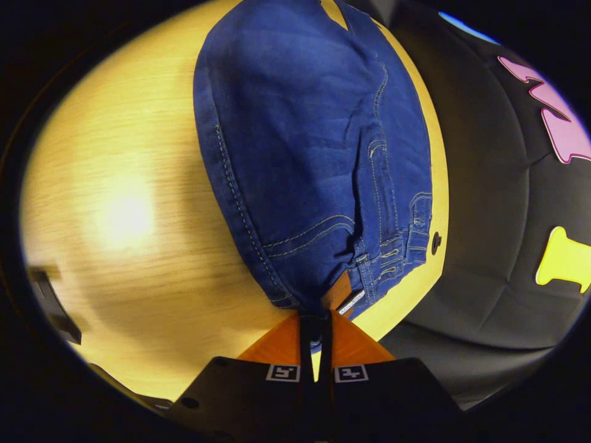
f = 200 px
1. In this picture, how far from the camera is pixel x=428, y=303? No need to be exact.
around 19 inches
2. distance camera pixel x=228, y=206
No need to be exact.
around 4 inches
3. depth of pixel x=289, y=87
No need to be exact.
around 4 inches
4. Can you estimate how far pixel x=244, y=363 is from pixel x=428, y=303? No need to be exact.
around 26 inches
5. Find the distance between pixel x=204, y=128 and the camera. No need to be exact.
around 3 inches
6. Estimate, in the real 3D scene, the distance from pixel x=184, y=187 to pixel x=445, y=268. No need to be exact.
around 25 inches
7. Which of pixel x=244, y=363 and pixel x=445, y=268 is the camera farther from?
pixel x=445, y=268
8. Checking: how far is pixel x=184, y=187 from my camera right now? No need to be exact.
around 4 inches
